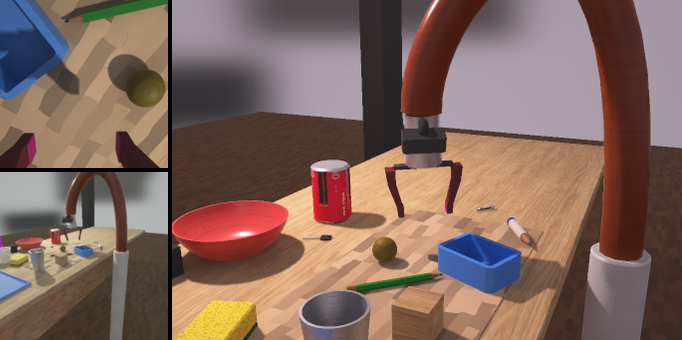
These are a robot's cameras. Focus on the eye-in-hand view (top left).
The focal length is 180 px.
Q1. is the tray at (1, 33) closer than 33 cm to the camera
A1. Yep.

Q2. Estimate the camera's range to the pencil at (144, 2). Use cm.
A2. 16.9 cm.

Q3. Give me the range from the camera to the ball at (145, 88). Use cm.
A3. 16.5 cm.

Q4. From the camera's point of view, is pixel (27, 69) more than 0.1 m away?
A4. Yep.

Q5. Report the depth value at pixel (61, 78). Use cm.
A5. 20.6 cm.

